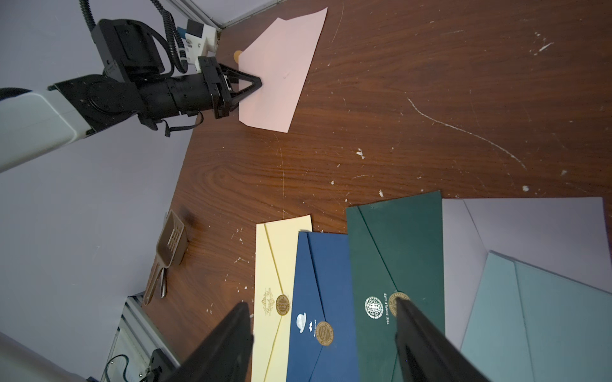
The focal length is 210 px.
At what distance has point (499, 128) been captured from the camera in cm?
23.4

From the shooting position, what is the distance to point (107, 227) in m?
0.510

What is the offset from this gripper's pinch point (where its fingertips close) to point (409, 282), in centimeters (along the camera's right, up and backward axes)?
(10.3, -4.3, -13.9)

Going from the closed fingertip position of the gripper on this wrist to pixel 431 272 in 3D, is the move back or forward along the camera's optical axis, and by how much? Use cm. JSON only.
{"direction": "forward", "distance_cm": 13.1}

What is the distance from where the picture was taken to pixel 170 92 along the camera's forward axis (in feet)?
1.154

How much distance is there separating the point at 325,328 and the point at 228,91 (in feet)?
1.269

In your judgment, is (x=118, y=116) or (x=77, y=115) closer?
(x=77, y=115)

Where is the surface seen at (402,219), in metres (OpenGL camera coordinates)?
(0.105, -0.032, -0.257)

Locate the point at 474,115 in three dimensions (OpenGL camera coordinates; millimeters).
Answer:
(188, 82, -251)

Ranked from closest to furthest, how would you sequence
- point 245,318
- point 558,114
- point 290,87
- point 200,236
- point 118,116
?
point 245,318, point 558,114, point 118,116, point 290,87, point 200,236

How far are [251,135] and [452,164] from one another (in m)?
0.374

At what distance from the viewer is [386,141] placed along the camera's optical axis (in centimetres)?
29.9

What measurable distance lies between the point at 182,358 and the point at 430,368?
482mm

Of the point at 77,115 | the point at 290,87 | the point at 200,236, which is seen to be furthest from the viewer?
the point at 200,236

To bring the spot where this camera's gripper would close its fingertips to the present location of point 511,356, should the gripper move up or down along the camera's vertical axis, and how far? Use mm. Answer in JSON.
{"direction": "down", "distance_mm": 80}

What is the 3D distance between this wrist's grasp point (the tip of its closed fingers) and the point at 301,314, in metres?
0.224

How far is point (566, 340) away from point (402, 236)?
0.140 meters

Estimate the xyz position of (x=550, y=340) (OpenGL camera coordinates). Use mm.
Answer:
(189, -113, -170)

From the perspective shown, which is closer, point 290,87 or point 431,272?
point 431,272

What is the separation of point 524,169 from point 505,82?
3.93 inches

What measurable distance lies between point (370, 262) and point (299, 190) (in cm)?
15.7

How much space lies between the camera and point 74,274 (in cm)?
47.9

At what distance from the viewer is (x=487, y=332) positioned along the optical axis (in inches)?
7.48

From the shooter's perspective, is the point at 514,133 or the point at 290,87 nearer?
the point at 514,133

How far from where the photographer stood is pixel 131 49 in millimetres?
304

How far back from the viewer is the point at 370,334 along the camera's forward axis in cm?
24.0

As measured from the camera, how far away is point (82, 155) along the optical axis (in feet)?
1.518
